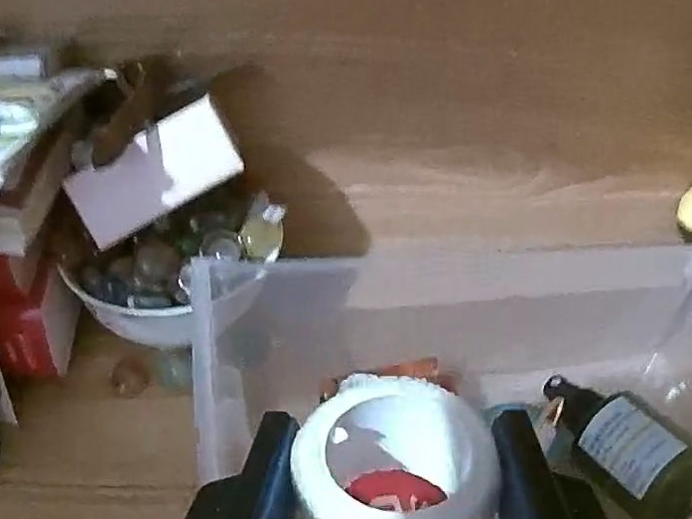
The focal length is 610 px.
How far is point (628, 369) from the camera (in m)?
0.322
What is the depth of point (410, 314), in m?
0.259
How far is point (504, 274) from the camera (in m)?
0.260
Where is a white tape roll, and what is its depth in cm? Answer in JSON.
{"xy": [379, 424], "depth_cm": 11.6}
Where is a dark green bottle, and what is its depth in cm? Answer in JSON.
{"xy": [633, 455], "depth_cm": 21.7}
